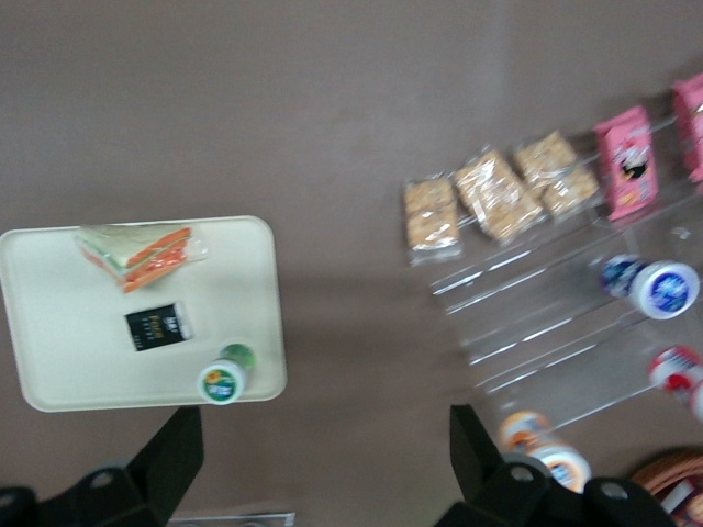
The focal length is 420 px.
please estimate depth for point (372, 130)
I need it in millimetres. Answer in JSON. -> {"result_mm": 561}
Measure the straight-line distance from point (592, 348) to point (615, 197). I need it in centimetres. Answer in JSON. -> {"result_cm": 22.7}
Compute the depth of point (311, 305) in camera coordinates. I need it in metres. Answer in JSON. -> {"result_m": 0.598}
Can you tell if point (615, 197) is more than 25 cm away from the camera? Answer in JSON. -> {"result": true}
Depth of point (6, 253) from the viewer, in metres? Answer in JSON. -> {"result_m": 0.582}
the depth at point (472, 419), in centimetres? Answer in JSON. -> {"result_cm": 12.2}
